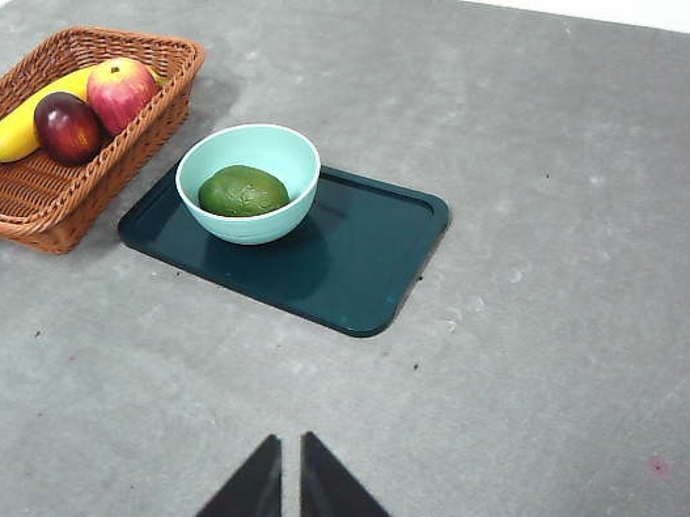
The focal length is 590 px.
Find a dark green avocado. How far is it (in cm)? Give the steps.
Location: (242, 193)
Edges: (198, 191), (287, 191)
Apparent size = 287 - 198 = 89 px
True size ~ 7.6 cm
Distance from the camera = focal length * true size / apparent size = 590 * 7.6 / 89 = 50.4 cm
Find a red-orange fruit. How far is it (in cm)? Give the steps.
Location: (121, 93)
Edges: (94, 112), (143, 63)
Apparent size = sqrt((143 - 94)**2 + (112 - 63)**2) = 69 px
True size ~ 6.8 cm
Distance from the camera = focal length * true size / apparent size = 590 * 6.8 / 69 = 58.1 cm
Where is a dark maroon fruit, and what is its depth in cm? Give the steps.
Location: (67, 124)
Edges: (41, 141), (94, 115)
Apparent size = sqrt((94 - 41)**2 + (141 - 115)**2) = 59 px
True size ~ 5.6 cm
Distance from the camera = focal length * true size / apparent size = 590 * 5.6 / 59 = 56.0 cm
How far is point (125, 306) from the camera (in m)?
0.49
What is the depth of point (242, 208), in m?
0.48
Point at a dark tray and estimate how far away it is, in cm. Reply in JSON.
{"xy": [363, 254], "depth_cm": 49.5}
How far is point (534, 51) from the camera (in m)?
0.66
